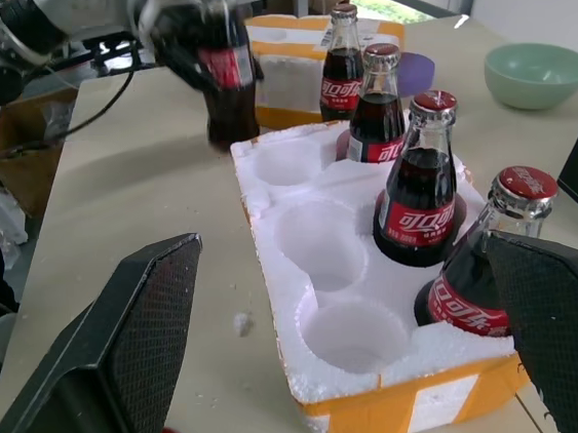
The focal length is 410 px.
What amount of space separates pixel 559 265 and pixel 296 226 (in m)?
0.25

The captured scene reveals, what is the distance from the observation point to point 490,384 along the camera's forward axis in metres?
0.24

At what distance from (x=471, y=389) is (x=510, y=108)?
0.48m

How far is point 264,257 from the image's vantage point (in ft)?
0.94

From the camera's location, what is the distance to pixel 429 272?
30.3 cm

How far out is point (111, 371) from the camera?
0.06 m

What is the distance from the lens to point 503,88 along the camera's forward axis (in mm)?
559

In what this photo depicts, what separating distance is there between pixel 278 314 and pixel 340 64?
0.32m

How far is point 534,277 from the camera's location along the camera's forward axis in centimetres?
8.3

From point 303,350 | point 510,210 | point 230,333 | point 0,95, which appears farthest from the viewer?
point 0,95

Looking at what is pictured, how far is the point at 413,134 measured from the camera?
0.871 ft

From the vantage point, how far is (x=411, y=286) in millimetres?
296

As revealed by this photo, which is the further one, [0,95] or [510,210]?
[0,95]

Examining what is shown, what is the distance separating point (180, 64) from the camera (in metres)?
0.36

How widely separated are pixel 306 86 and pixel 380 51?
221mm

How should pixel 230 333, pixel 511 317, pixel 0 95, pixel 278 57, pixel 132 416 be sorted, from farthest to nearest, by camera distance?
pixel 278 57 > pixel 0 95 > pixel 230 333 > pixel 511 317 > pixel 132 416

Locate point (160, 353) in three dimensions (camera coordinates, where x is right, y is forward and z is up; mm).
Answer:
(-24, 73, -25)

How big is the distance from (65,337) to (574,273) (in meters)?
0.09

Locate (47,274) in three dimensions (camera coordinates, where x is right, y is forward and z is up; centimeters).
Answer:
(-25.4, 41.7, -6.1)

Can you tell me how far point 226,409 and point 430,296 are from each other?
17.3 cm

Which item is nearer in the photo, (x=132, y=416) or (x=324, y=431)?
(x=132, y=416)

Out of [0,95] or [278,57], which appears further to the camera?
[278,57]

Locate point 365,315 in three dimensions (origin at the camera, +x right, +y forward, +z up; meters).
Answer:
(0.054, 0.282, -0.069)
